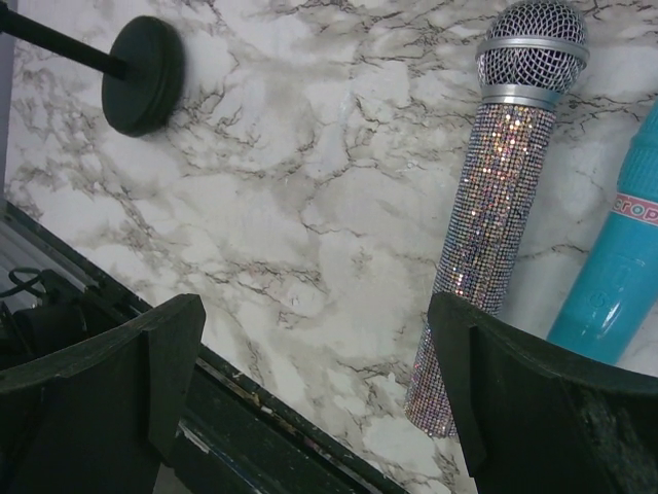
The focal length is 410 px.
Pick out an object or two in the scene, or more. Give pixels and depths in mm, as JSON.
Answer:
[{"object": "glitter microphone", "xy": [494, 238], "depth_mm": 202}]

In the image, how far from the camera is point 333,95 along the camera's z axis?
289mm

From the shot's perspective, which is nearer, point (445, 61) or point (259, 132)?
point (445, 61)

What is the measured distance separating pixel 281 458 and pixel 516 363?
31.7 centimetres

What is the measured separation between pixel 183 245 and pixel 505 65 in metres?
0.308

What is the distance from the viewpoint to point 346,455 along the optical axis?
312 millimetres

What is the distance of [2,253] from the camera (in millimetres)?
596

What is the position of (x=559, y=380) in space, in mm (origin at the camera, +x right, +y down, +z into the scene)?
(38, 22, 67)

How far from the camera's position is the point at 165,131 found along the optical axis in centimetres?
38.5

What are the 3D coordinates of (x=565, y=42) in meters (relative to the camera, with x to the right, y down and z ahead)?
(0.104, -0.091, 0.176)

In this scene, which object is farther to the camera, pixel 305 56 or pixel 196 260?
pixel 196 260

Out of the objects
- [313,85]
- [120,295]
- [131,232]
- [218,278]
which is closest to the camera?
[313,85]

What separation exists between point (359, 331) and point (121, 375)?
8.52 inches

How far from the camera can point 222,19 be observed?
336 mm

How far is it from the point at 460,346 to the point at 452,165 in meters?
0.161

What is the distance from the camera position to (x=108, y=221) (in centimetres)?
44.6

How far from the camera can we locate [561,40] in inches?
6.93

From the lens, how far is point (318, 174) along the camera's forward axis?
30.1 cm
